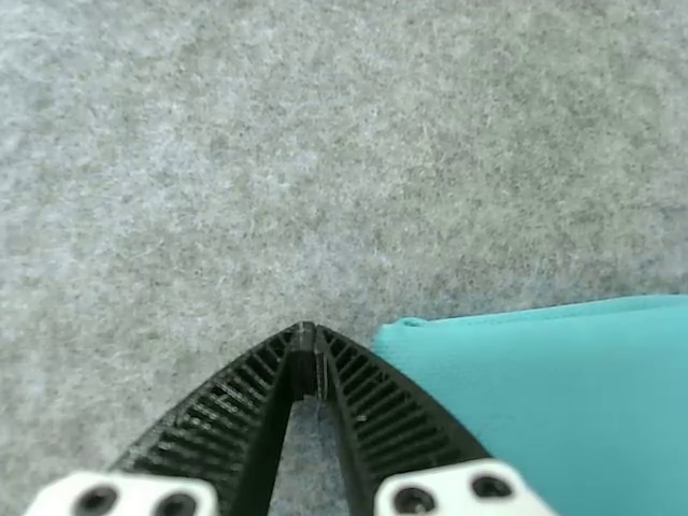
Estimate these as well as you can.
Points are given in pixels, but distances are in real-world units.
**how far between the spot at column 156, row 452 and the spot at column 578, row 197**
123 mm

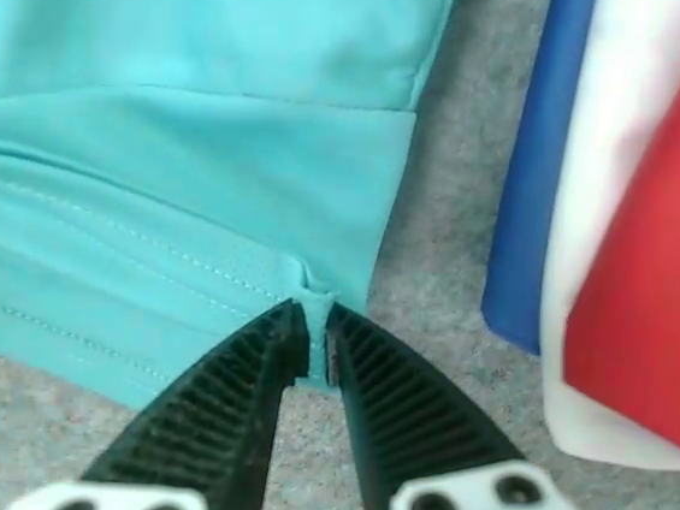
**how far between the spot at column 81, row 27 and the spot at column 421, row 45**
82 mm

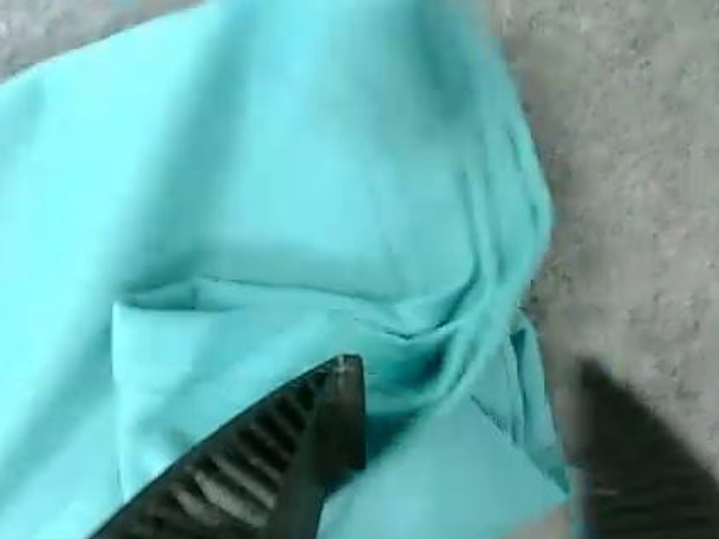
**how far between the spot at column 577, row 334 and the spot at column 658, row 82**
62 mm

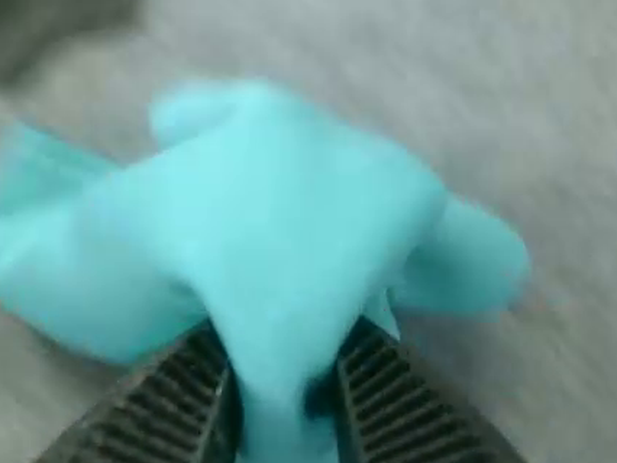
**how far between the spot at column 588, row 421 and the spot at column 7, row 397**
259 mm

